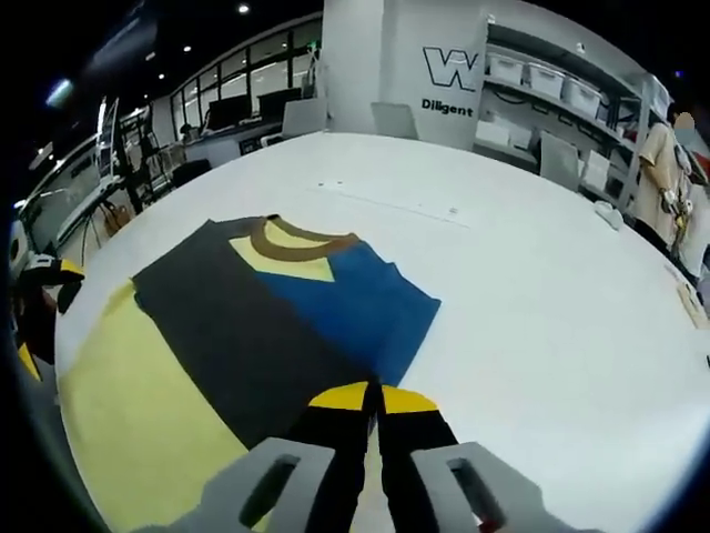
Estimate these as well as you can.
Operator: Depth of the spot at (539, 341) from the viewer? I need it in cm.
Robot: around 16.2 centimeters
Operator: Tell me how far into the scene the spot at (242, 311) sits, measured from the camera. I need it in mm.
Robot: around 177 millimeters
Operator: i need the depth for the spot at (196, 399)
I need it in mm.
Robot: around 119 millimeters
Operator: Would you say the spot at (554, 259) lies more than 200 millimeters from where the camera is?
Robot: yes
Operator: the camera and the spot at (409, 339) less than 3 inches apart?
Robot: no
